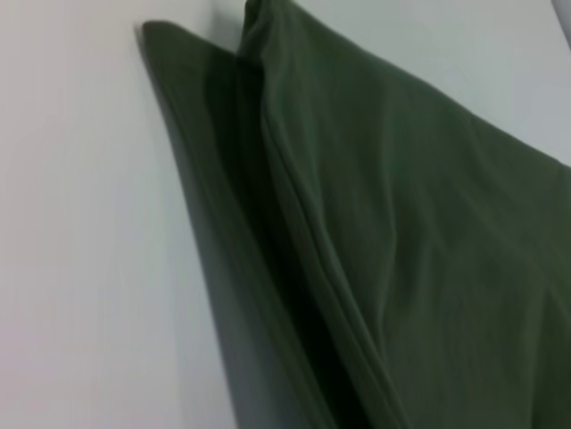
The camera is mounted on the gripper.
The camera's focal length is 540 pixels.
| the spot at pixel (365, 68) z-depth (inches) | 14.0 |
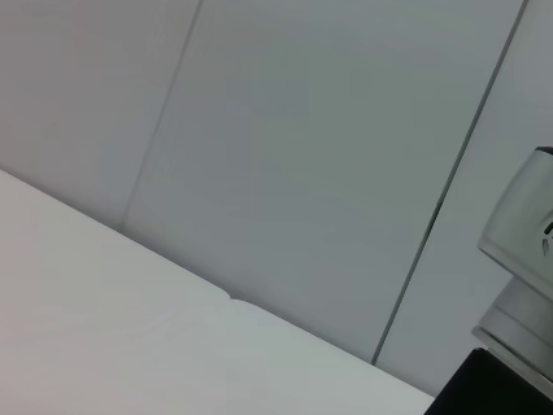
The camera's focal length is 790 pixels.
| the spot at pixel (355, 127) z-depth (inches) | 36.4 |
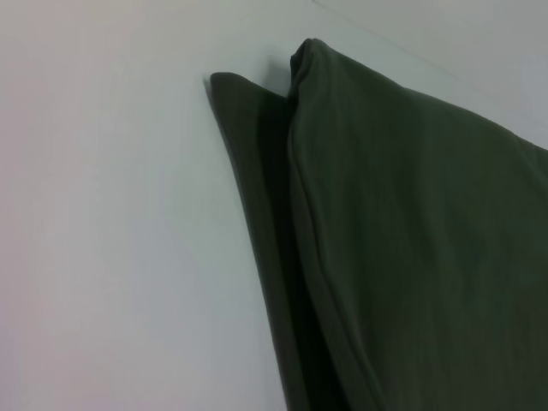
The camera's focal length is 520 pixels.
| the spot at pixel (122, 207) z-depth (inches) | 7.8 |
